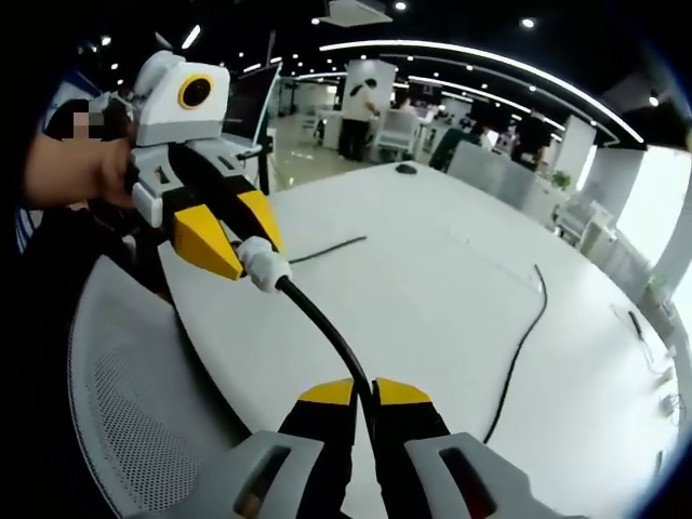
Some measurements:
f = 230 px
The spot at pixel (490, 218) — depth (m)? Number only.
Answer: 0.7
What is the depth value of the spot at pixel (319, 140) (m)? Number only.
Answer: 3.9
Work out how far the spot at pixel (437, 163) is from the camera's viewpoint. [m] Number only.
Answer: 2.3
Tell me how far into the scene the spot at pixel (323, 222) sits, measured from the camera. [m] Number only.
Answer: 0.5
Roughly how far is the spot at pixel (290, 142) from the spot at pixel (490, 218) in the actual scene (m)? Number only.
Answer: 4.3
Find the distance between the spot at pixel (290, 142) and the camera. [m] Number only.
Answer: 3.9
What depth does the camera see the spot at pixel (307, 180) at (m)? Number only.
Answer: 2.6
